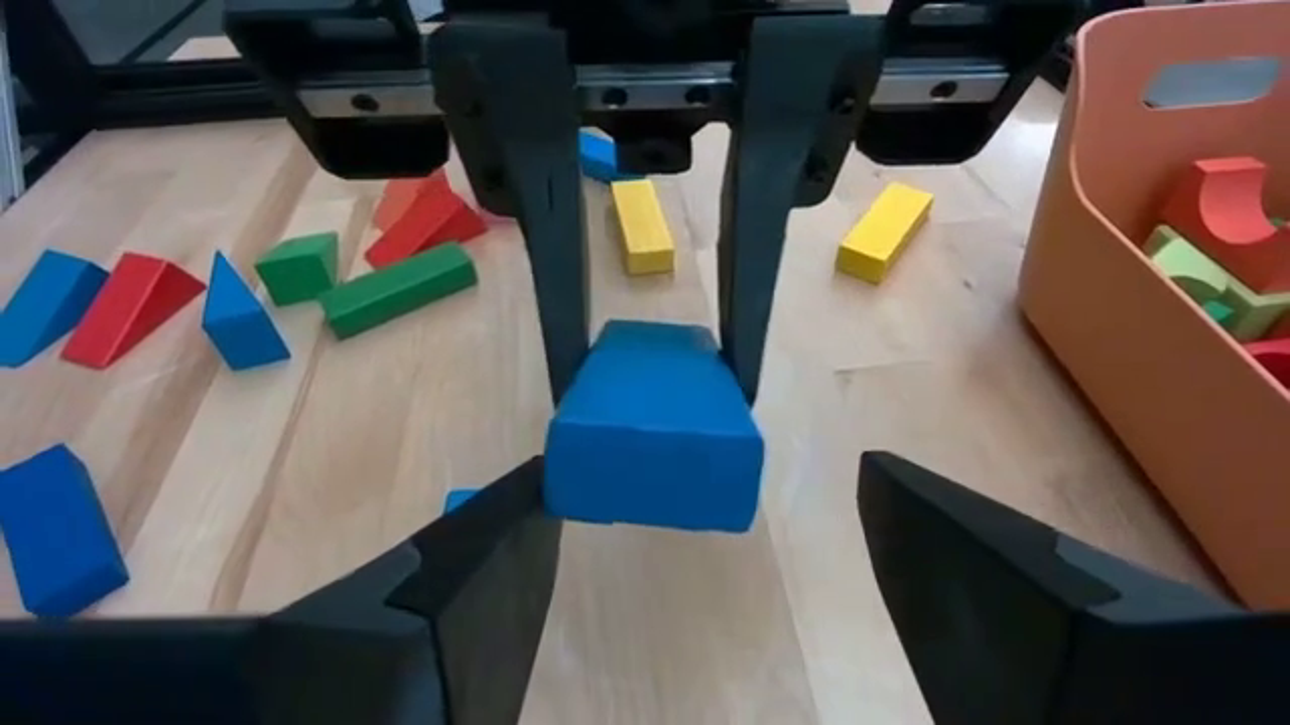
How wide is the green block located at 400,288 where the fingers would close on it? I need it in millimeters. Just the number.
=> 25
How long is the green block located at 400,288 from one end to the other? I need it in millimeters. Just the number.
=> 72
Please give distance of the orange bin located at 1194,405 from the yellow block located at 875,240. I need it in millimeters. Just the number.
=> 160
